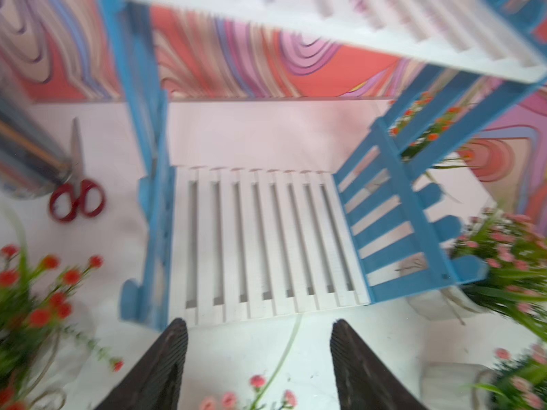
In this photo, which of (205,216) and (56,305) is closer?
(56,305)

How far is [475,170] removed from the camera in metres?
0.68

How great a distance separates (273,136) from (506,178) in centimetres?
60.3

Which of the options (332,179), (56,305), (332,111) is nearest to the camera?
(56,305)

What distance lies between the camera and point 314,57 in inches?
20.07

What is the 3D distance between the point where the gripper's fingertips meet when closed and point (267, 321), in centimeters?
22.6

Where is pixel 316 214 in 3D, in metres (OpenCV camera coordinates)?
(0.069, 0.015, 0.388)

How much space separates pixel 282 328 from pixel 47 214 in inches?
13.24

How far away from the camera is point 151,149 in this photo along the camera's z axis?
0.17 m

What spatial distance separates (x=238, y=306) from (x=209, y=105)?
0.36 metres

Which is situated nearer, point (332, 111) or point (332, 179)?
point (332, 179)

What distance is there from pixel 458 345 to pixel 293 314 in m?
0.27

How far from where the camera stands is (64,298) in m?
0.14

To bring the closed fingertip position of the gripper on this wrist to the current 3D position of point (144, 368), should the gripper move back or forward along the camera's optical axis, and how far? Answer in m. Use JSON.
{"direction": "back", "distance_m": 0.030}

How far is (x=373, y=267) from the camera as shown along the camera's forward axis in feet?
1.13

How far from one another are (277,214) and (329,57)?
1.252 ft

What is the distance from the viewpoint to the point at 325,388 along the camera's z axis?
0.945ft

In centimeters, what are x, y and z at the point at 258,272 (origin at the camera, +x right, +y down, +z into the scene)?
(-2.2, 8.5, 31.3)

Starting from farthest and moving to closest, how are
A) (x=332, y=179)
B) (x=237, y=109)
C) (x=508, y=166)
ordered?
(x=508, y=166) > (x=237, y=109) > (x=332, y=179)

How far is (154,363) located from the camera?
2.64 inches

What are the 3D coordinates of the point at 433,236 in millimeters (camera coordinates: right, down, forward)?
(166, 31, 253)

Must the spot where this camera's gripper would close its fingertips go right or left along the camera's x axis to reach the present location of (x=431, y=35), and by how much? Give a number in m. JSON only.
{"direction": "right", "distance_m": 0.100}

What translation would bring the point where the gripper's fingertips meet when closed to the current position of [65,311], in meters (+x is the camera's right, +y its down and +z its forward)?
(-0.129, 0.016, 0.045)

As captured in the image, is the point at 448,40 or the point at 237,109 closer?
the point at 448,40

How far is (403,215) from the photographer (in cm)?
29.2

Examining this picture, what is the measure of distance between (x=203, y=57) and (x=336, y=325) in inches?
18.74

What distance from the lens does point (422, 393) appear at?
32.1cm
